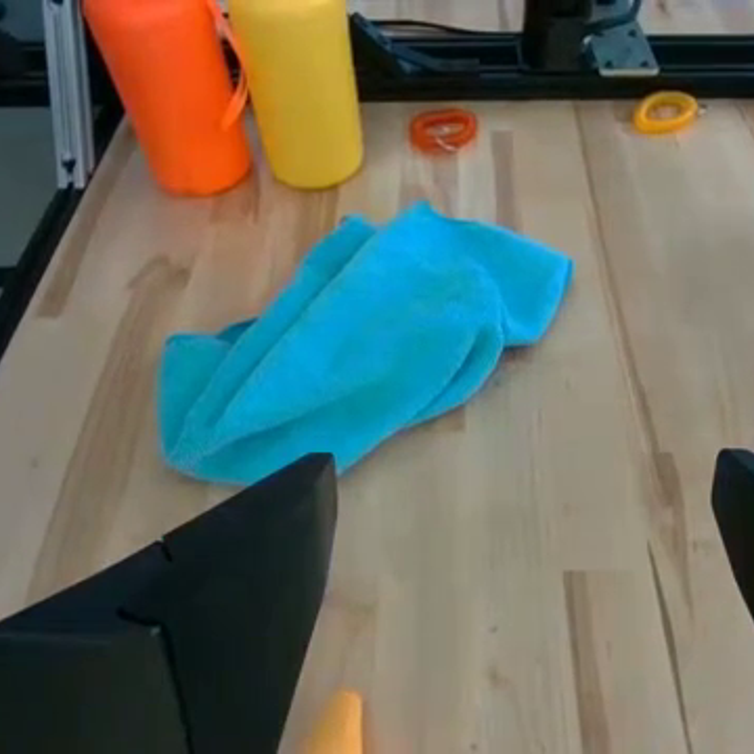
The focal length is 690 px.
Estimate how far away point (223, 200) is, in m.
0.49
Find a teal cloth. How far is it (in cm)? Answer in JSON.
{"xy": [422, 292], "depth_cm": 37.9}
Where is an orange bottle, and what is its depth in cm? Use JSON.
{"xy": [156, 34], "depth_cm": 39.9}
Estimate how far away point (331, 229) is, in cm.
47.3
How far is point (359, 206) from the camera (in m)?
0.49
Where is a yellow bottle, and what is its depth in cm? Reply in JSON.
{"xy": [292, 32], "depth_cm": 40.9}
